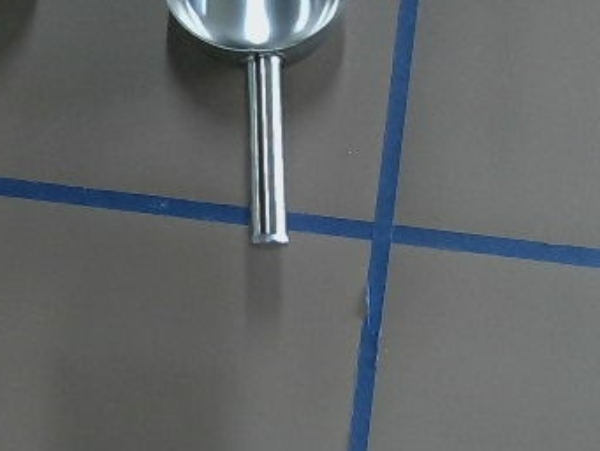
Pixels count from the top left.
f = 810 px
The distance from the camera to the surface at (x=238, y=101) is 17 inches.
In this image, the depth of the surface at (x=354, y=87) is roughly 18 inches.
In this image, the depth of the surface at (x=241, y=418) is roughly 17 inches.
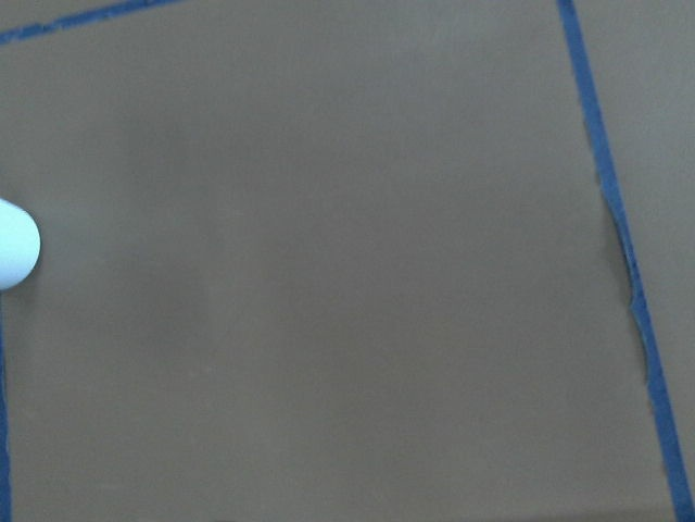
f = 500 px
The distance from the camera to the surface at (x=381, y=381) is 12 inches.
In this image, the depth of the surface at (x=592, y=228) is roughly 11 inches.
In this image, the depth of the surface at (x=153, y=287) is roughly 13 inches.
